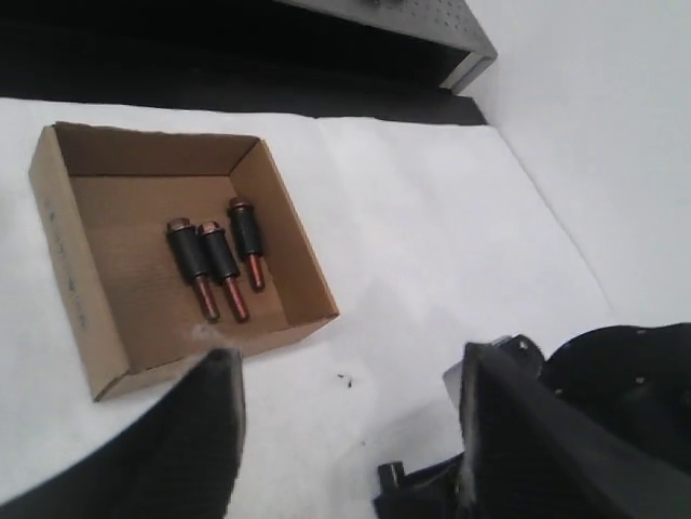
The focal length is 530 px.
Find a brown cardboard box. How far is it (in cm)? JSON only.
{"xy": [109, 184], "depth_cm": 36.1}
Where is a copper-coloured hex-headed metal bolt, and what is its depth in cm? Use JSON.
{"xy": [180, 235], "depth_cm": 35.9}
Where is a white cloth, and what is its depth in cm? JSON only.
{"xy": [443, 249], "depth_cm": 55.2}
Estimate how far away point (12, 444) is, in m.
0.259
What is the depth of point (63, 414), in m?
0.278
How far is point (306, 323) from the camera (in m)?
0.344
